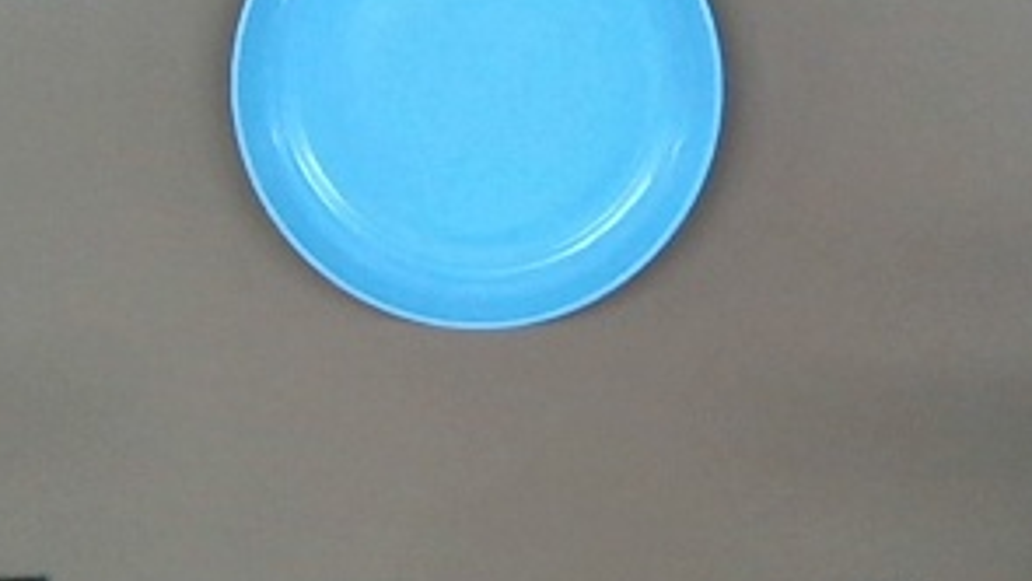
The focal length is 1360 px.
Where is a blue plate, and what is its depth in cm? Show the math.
Position in the image: (481, 68)
Endpoints: (232, 85), (722, 85)
Size in the image = 722 - 232 = 490 px
Real size ≈ 20.1 cm
Distance = focal length * real size / size in the image = 1360 * 20.1 / 490 = 55.8 cm
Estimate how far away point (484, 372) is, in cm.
59.4
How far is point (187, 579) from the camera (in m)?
0.610
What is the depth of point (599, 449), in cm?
60.0
